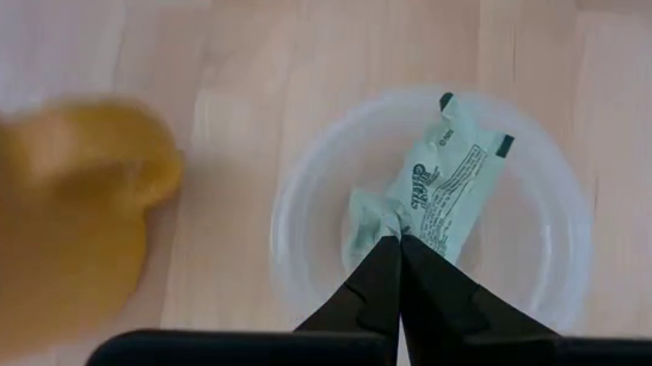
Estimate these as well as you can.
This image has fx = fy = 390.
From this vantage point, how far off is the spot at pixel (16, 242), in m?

about 0.115 m

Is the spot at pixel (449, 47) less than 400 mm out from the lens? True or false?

true

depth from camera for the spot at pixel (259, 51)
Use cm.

about 20.2 cm

